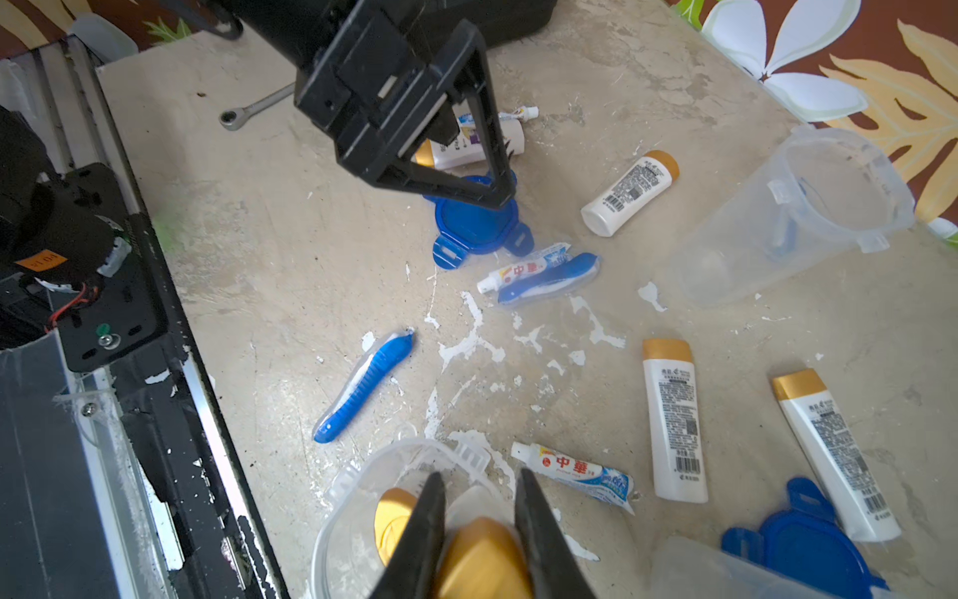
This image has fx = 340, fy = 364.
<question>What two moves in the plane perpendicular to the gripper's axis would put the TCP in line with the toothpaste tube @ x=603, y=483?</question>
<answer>Right 97 millimeters, down 148 millimeters.</answer>
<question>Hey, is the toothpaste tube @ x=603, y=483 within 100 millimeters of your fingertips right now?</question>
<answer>No.</answer>
